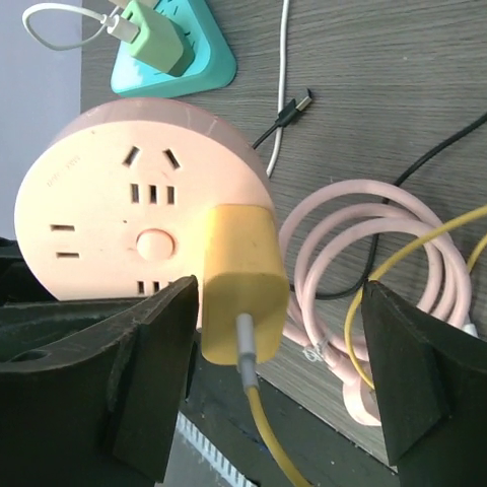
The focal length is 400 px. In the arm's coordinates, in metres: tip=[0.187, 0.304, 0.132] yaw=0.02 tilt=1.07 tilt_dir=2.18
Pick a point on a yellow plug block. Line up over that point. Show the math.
Yellow plug block: pixel (246, 279)
Going straight down, the gripper lands at: (277, 290)
Offset right in the image ~ 0.013 m (as if seen from straight overhead; perspective puts the point's pixel left of the landing spot)
Offset up in the image ~ 0.009 m
Image right, in the arm's axes = (cos(yaw), sin(yaw)) = (cos(0.02), sin(0.02)) = (1.000, 0.020)
Image up, in the arm's axes = (-sin(yaw), cos(yaw)) = (-0.020, 1.000)
Move = offset right * image right + offset up * image up = 0.013 * (1.000, 0.020) + 0.009 * (-0.020, 1.000) = (0.013, 0.009) m
Target = tip + move = (0.187, 0.304) + (0.013, 0.009) = (0.200, 0.313) m
Length of the move = sqrt(0.013**2 + 0.009**2) = 0.016 m
Lined up already (within 0.02 m)? 0.016 < 0.02, so yes
